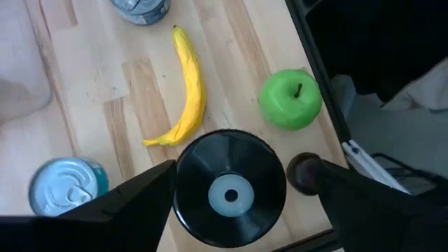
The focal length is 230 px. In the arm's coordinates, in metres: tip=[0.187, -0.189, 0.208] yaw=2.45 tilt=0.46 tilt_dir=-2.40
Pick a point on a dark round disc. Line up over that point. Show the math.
Dark round disc: pixel (229, 196)
Where the gripper would land: (244, 166)
Gap right in the picture ≈ -0.008 m
Gap up in the picture ≈ -0.014 m
Picture right, in the arm's axes = (cos(yaw), sin(yaw)) = (cos(2.45), sin(2.45)) = (-0.770, 0.638)
Picture up, in the arm's axes = (-sin(yaw), cos(yaw)) = (-0.638, -0.770)
Move = gap right × picture right + gap up × picture up = -0.008 × (-0.770, 0.638) + (-0.014) × (-0.638, -0.770) = (0.015, 0.006) m
Goal = tip + move = (0.187, -0.189) + (0.015, 0.006) = (0.202, -0.183) m
Distance to move = √(0.015² + 0.006²) = 0.016 m
Already lined up (within 0.02 m)? 0.016 < 0.02, so yes
